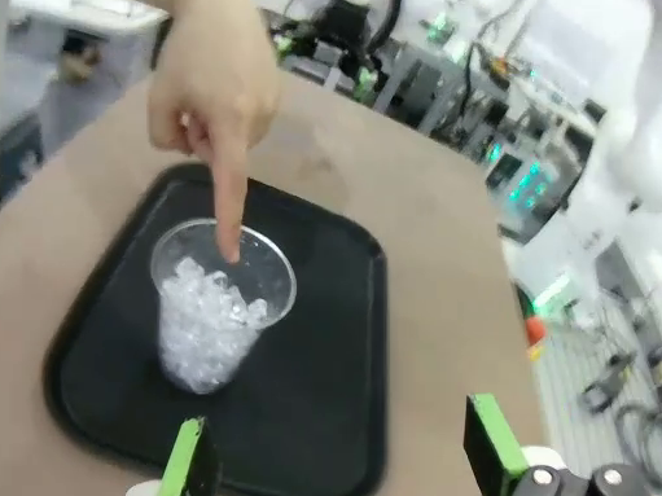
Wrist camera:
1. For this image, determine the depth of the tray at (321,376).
0.387 m
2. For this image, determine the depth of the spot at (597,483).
0.088 m
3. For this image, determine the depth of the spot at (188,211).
0.464 m
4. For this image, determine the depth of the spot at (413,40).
2.110 m
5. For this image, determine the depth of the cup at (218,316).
0.272 m
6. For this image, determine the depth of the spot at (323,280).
0.470 m
